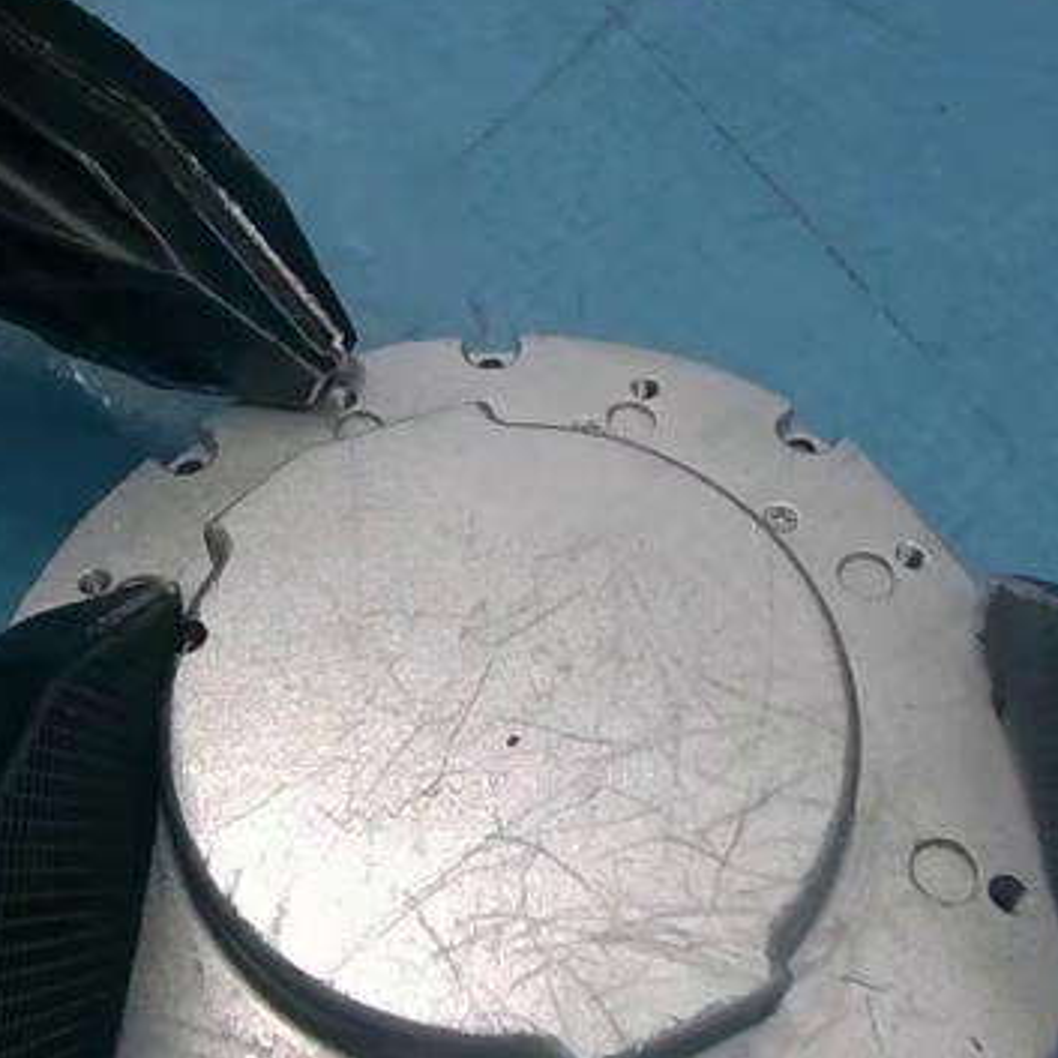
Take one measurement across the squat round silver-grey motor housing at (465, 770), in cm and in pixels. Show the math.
True size ≈ 6.6 cm
Endpoints: (166, 770), (1014, 770)
Size in the image = 1014 − 166 = 848 px
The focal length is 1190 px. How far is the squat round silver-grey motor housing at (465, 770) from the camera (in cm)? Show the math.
Distance from the camera = focal length × true size ÷ size in the image = 1190 × 6.6 ÷ 848 = 9.3 cm
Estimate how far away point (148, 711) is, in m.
0.09
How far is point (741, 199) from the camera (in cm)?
19.6
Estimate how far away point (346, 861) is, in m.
0.09
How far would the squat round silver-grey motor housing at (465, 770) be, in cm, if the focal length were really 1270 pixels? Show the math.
Distance from the camera = focal length × true size ÷ size in the image = 1270 × 6.6 ÷ 848 = 9.9 cm
